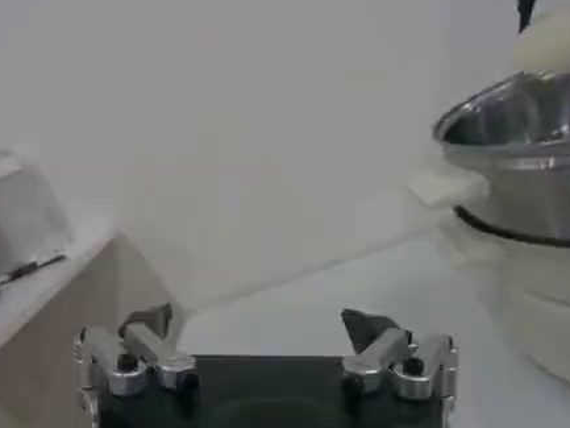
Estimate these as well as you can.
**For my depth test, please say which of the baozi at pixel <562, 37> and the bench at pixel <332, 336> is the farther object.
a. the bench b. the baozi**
a

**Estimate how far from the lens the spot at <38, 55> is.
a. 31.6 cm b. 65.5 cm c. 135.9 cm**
b

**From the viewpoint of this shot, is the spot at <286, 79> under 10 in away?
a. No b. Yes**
a

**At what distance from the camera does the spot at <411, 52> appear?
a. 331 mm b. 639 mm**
b

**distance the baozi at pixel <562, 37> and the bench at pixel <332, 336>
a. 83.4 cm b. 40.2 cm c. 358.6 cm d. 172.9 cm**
b

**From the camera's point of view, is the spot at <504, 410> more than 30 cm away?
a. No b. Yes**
b

